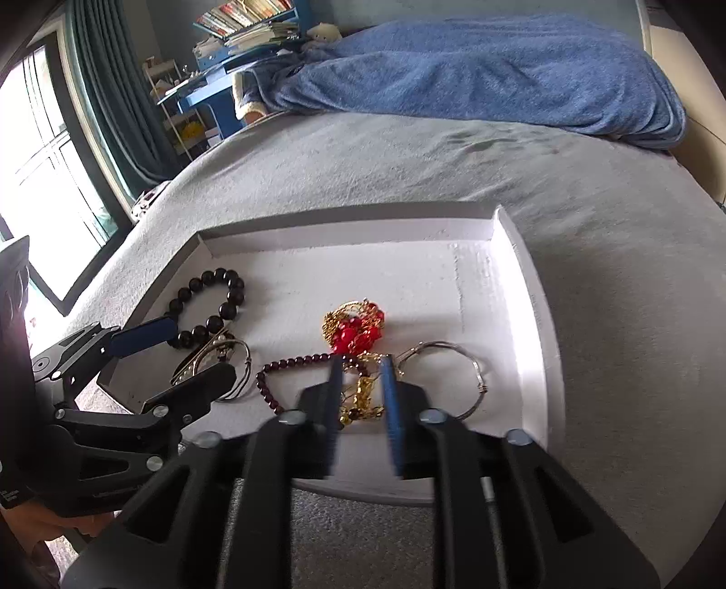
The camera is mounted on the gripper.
The image puts the surface at <498, 448> at a depth of 66 mm.
The surface at <239, 166> has a depth from the camera of 492 mm.
The image puts the surface at <157, 130> at a depth of 1305 mm.
In camera coordinates, the surface at <228, 98> has a depth of 1354 mm.
Looking through the camera, the surface at <376, 133> is about 469 mm away.
The range from the camera to the surface at <296, 290> is 213 mm.
The surface at <334, 114> appears at a camera distance of 673 mm.
